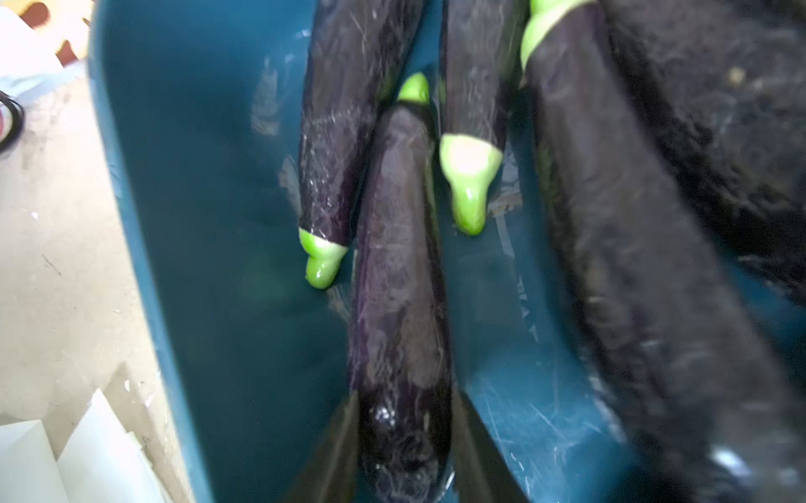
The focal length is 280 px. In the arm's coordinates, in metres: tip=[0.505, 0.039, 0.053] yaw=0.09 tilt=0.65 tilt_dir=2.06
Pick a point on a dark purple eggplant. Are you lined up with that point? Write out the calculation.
Dark purple eggplant: pixel (399, 372)
Going straight down, the gripper lands at: (402, 411)
Gap right in the picture ≈ 0.004 m
Gap up in the picture ≈ 0.017 m
Picture right, in the arm's axes = (cos(yaw), sin(yaw)) = (cos(0.09), sin(0.09)) = (0.996, 0.090)
Picture up, in the arm's axes = (-sin(yaw), cos(yaw)) = (-0.090, 0.996)
Move = gap right · picture right + gap up · picture up = 0.004 · (0.996, 0.090) + 0.017 · (-0.090, 0.996) = (0.002, 0.017) m
Target = tip + move = (0.505, 0.039) + (0.002, 0.017) = (0.507, 0.056) m
Distance to move = √(0.002² + 0.017²) = 0.017 m
Lined up (within 0.02 m)? 0.017 < 0.02, so yes
